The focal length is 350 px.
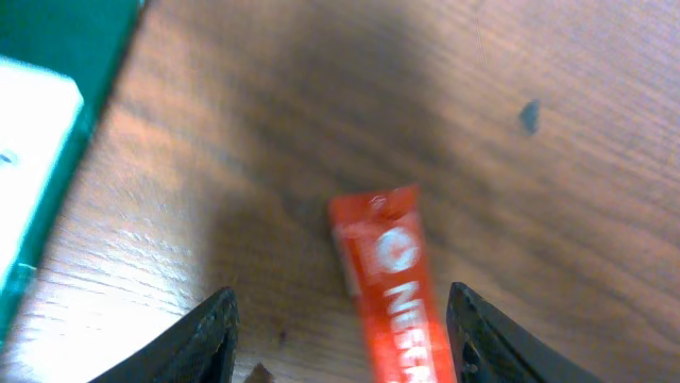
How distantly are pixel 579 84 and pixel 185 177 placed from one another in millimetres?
189

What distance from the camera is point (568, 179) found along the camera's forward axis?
0.533 feet

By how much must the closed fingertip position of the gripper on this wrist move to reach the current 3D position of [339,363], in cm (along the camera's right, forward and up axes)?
(0.1, 2.9, -2.8)

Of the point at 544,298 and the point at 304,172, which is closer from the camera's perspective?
the point at 304,172

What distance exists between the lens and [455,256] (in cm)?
14.1

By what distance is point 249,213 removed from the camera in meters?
0.122

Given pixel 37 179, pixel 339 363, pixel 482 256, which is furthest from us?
pixel 482 256

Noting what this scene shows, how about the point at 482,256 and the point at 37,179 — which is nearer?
the point at 37,179

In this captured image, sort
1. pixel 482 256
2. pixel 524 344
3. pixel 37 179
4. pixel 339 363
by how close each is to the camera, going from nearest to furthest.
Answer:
pixel 524 344 < pixel 37 179 < pixel 339 363 < pixel 482 256

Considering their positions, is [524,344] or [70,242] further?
[70,242]

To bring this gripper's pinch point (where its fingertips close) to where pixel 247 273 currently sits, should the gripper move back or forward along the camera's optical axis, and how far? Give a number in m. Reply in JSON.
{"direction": "forward", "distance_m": 0.024}

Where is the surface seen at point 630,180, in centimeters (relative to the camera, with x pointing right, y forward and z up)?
(14.9, 17.3, 0.5)

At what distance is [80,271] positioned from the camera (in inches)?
4.17

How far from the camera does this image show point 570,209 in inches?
6.31

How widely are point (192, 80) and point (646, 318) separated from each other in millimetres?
228

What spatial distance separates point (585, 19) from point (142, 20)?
21.0cm

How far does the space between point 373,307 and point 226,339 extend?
2.21 inches

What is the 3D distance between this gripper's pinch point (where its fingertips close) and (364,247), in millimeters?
36

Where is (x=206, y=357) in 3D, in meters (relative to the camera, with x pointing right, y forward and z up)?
(-0.028, 0.074, -0.036)

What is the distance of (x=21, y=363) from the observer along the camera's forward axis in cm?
10.0

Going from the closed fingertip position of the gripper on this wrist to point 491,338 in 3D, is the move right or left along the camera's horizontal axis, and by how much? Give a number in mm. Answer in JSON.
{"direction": "right", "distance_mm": 30}

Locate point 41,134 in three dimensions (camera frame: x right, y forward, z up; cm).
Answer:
(-8.5, 9.8, 1.6)

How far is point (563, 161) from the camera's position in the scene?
6.42 inches

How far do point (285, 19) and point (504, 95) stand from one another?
103mm

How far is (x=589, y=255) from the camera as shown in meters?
0.160

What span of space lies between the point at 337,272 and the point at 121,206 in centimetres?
7.6

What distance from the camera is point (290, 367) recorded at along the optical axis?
0.391ft
